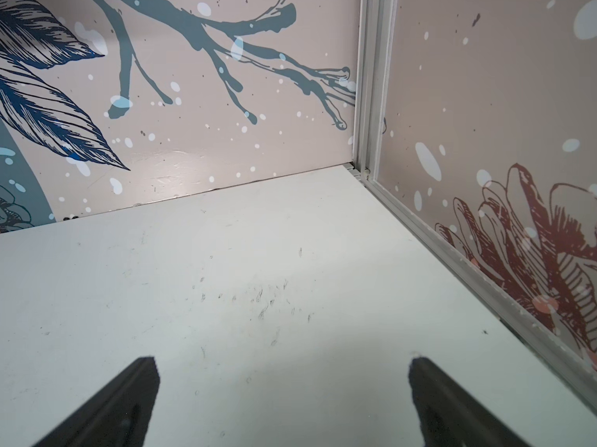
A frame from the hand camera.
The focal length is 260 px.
**Looking at this photo, what's the depth of the spot at column 507, row 278? [centimetres] No need to be exact.**
~32 cm

**Looking at this photo, what's the depth of the spot at column 252, row 26? [centimetres] No need to be exact.**
~41 cm

**Looking at this photo, what's the depth of the spot at column 481, row 353? [centimetres] No need to be exact.**
~22 cm

**Looking at this photo, what's the depth of the spot at column 23, row 188? [centimetres] No need to be exact.**
~40 cm

**Looking at this photo, what's the depth of the spot at column 222, row 106? [centimetres] No need to be exact.**
~45 cm

**Looking at this photo, what's the depth of the spot at column 204, row 170? [centimetres] No need to be exact.**
~48 cm

**From this vantage point, how far off is the spot at column 27, row 315? [centimetres] No need to be exact.**
~26 cm

**How far off is the spot at column 23, row 188 from the spot at column 27, row 315? [centimetres] No need to be exact.**
~27 cm

